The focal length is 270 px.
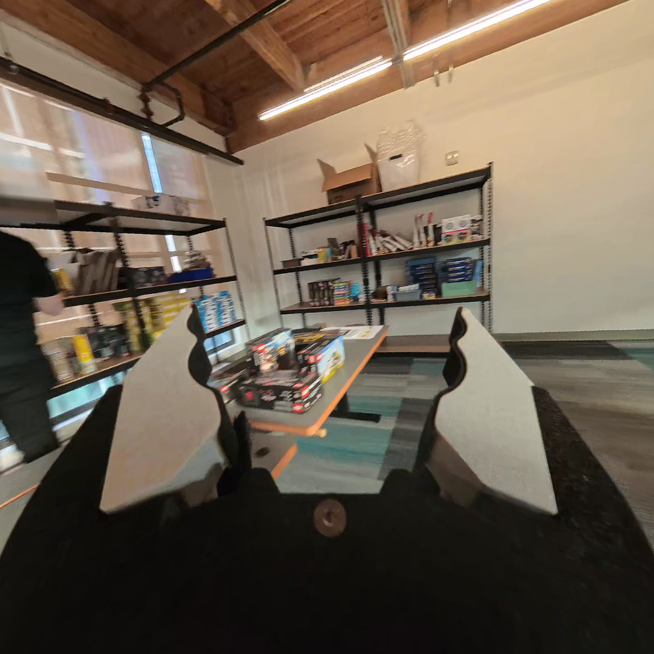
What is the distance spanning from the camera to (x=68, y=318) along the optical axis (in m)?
2.303

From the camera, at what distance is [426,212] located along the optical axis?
3225mm

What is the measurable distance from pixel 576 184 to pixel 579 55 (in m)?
1.064

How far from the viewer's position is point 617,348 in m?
2.633

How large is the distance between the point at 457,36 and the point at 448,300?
192.9 cm

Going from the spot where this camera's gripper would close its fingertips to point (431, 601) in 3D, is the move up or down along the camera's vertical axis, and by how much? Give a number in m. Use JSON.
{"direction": "down", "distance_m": 0.056}

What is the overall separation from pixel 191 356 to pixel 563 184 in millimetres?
3777

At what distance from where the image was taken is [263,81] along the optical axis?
11.215 feet

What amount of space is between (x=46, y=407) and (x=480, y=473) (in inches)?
76.61

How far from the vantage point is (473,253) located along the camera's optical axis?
312.2cm

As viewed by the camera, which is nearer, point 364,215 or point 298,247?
point 364,215

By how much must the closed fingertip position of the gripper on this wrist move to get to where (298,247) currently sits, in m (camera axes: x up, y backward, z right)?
(1.134, -3.811, -0.416)

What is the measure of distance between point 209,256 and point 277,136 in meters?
1.845

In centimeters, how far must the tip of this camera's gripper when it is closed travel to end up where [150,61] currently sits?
420.9

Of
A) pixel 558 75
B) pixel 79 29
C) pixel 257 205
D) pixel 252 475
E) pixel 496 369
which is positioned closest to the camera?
pixel 252 475

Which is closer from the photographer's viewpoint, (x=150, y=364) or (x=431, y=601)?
(x=431, y=601)

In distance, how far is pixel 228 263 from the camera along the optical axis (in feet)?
12.769

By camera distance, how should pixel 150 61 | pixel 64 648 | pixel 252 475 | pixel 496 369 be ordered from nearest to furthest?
pixel 64 648 → pixel 252 475 → pixel 496 369 → pixel 150 61

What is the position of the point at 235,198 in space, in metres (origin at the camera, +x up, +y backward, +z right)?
(1.903, -4.073, -1.352)

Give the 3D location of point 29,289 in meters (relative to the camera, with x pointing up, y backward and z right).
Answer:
(0.177, -1.277, -1.383)

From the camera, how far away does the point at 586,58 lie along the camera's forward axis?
242.3 centimetres

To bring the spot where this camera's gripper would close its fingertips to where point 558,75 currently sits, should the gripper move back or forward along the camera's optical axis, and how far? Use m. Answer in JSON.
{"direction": "forward", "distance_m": 2.364}

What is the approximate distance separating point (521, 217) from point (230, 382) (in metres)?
3.315

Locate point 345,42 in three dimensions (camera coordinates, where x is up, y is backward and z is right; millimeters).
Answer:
(3116, -3008, 204)

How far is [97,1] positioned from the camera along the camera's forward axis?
2244mm

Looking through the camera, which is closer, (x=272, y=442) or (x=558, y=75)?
(x=272, y=442)

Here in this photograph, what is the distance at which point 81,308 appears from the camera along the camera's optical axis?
2384mm
